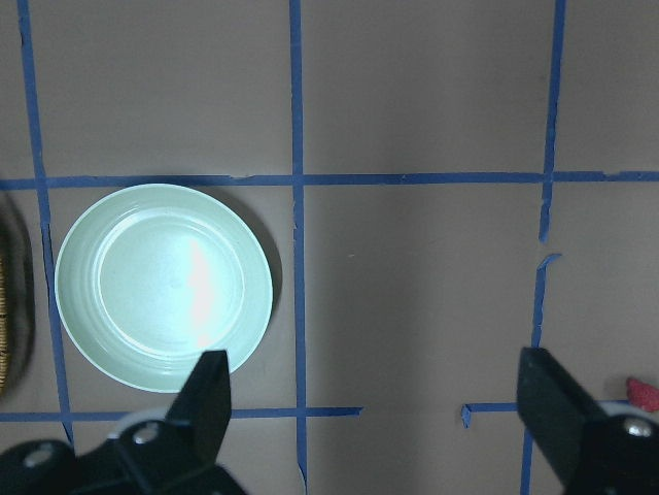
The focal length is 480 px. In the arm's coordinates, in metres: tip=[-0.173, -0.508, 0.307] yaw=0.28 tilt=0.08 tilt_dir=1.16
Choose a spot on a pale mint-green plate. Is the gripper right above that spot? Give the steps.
Pale mint-green plate: pixel (163, 281)
Spot straight below the gripper: (340, 239)
Offset right in the picture ≈ -0.173 m
Offset up in the picture ≈ -0.037 m
Picture right, in the arm's axes = (cos(yaw), sin(yaw)) = (cos(0.28), sin(0.28)) = (0.961, 0.276)
Picture up, in the arm's axes = (-sin(yaw), cos(yaw)) = (-0.276, 0.961)
Move = offset right * picture right + offset up * picture up = -0.173 * (0.961, 0.276) + (-0.037) * (-0.276, 0.961) = (-0.156, -0.083) m
Target = tip + move = (-0.173, -0.508) + (-0.156, -0.083) = (-0.329, -0.591) m
Distance to move = sqrt((-0.156)^2 + (-0.083)^2) = 0.177 m
Lined up (within 0.02 m)? 0.177 >= 0.02, so no
